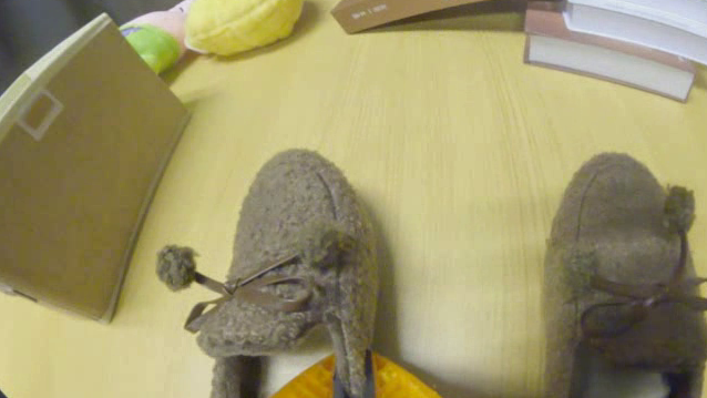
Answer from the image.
From where this photo was taken, how far away is the storage box @ (57, 172), in inches? Reply in plain English.
Relative to the camera, the storage box @ (57, 172) sits at a depth of 8.4 inches.

From where this photo was taken, how far away is the plush toy @ (243, 10), in inches? Reply in plain English.
Relative to the camera, the plush toy @ (243, 10) sits at a depth of 14.2 inches.

From where this photo was taken, how far away is the spot at (420, 315), in inches? Reply in plain English.
Relative to the camera, the spot at (420, 315) sits at a depth of 8.1 inches.

From where this photo was taken, how far away is the spot at (175, 298), in inches? Reply in plain English.
Relative to the camera, the spot at (175, 298) sits at a depth of 9.9 inches.

